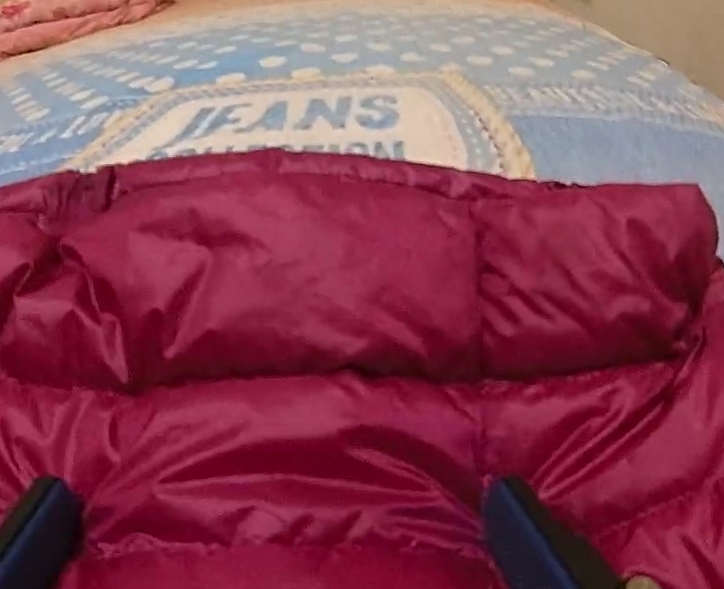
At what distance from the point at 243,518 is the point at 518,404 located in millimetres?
73

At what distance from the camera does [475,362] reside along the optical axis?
13.3 centimetres

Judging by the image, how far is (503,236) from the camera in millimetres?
142

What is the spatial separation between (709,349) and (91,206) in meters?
0.204

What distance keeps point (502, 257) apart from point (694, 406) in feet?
0.232

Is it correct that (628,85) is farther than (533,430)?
Yes

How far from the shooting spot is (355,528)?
0.103 meters

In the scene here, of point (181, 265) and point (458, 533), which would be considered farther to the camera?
point (181, 265)

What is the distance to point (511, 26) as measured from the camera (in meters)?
0.716

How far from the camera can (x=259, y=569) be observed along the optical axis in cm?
9.2

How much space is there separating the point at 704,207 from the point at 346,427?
0.135m

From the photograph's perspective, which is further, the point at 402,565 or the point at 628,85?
the point at 628,85

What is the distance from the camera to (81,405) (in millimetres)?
119

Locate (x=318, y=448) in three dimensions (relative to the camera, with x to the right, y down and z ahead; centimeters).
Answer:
(-0.9, 3.3, 11.1)

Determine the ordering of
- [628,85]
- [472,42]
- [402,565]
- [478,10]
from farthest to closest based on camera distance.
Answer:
[478,10] → [472,42] → [628,85] → [402,565]

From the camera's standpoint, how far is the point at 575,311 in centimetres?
13.4

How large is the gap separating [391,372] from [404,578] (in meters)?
0.051

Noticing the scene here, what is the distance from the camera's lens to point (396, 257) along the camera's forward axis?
5.23 inches

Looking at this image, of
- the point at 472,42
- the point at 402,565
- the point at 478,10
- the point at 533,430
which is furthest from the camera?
the point at 478,10

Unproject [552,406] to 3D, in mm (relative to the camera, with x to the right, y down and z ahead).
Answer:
(49, 27, 127)

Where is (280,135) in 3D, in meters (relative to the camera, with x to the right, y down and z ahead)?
(-0.055, -0.113, 0.359)

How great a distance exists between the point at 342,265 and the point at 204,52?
601 millimetres

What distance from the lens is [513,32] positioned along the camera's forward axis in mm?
687
